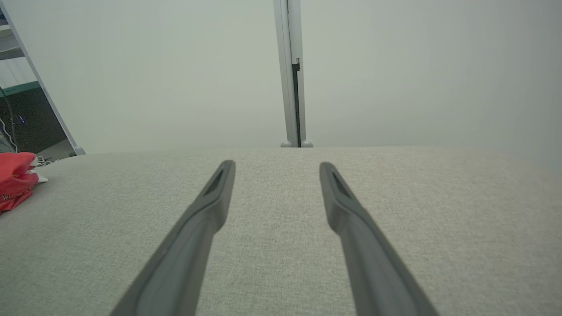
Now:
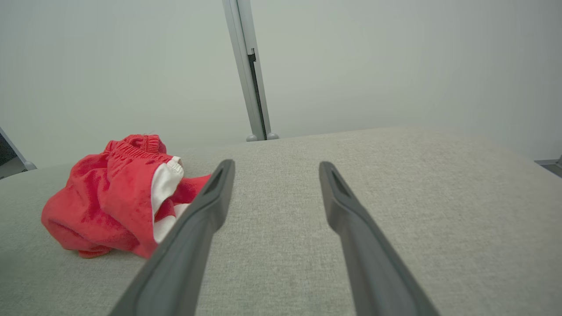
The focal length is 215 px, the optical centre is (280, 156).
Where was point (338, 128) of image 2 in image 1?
[374, 141]
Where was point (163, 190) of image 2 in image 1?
hidden
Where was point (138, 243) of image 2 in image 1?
hidden
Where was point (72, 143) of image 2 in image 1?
[120, 133]
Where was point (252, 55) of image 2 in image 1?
[296, 64]
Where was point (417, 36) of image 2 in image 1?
[466, 56]
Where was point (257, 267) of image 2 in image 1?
[311, 267]
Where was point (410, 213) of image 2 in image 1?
[461, 233]
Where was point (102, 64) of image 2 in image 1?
[157, 64]
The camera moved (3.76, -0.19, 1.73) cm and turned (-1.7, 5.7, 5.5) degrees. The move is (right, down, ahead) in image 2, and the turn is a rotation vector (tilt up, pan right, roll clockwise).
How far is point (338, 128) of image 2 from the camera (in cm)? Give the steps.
Same point in image 1: (374, 141)
Lens distortion: small
Without the rotation = (374, 141) rotated by (1.7, -5.7, -5.5) degrees = (348, 128)
Disparity in x = 348 - 338 = 10 px
Pixels from centre = 348 - 280 = 68 px
Depth = (focal length × move right - pixels from centre × move ahead) / disparity = (215 × 3.76 - 68 × 1.73) / 10 = (808.4 - 117.64) / 10 = 690.76 / 10 = 69.1 cm
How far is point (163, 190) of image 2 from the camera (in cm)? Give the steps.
Same point in image 1: hidden, so can't triangulate
Depth by eye ≈ 18.5 cm
